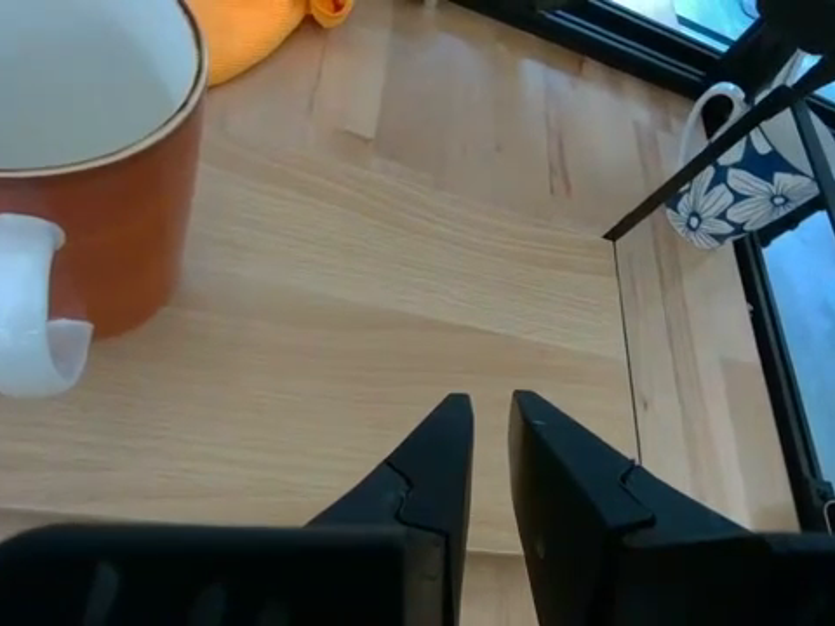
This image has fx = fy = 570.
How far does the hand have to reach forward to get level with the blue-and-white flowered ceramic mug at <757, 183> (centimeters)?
approximately 32 centimeters
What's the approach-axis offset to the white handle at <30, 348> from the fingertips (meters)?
approximately 0.03 meters
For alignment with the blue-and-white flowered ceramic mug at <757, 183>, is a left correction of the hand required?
no
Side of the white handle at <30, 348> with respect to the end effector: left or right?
left
